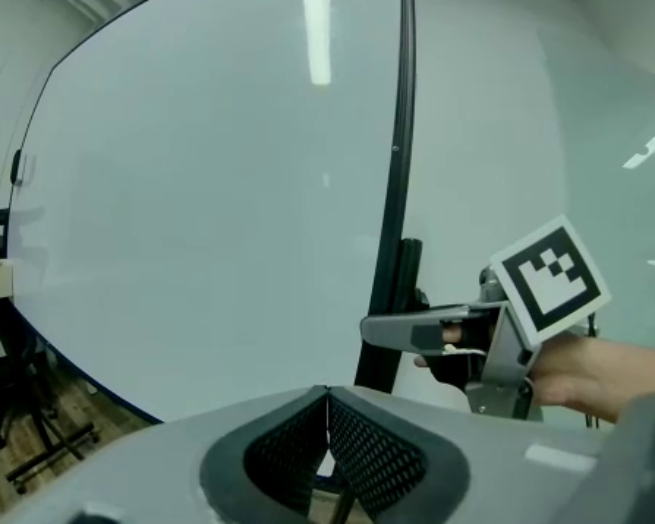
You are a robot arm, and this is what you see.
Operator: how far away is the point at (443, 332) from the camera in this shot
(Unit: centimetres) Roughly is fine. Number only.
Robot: 16
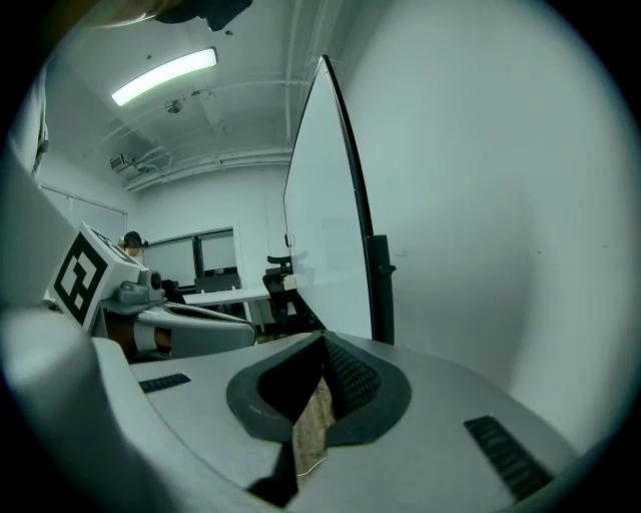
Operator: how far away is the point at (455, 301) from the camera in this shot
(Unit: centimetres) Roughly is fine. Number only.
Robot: 54
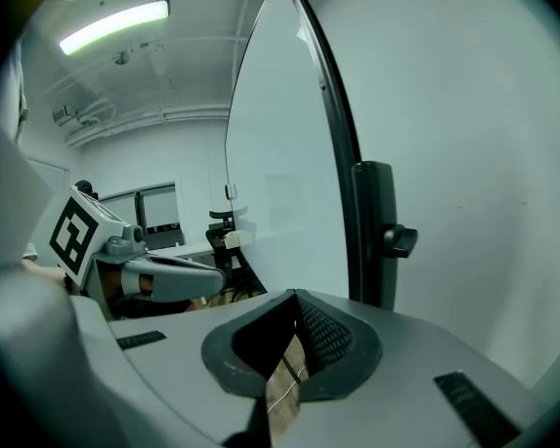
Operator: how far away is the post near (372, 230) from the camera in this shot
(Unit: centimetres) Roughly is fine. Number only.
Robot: 9
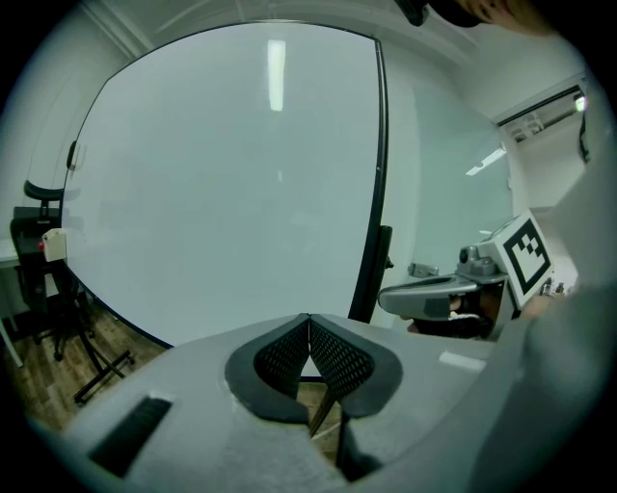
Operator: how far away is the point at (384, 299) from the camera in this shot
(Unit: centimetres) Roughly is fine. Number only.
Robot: 14
